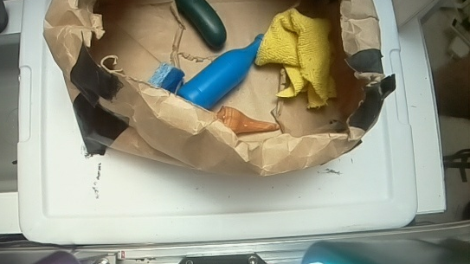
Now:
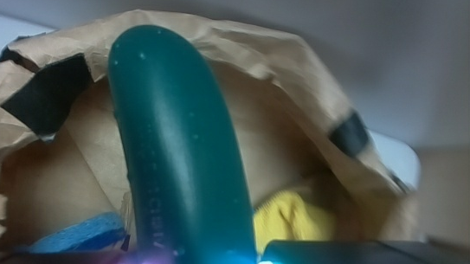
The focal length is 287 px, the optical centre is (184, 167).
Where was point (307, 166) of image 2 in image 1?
out of view
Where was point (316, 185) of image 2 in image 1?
[302, 4]
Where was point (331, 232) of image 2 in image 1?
[325, 27]
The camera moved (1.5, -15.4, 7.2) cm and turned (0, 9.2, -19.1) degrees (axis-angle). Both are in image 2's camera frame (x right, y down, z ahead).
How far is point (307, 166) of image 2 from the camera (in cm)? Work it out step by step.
Same point in image 1: out of view, so can't triangulate
Depth by eye ≈ 26.2 cm
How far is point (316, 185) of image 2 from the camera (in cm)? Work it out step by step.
Same point in image 1: (302, 4)
Lens distortion: too large to triangulate
Depth by eye ≈ 25.8 cm
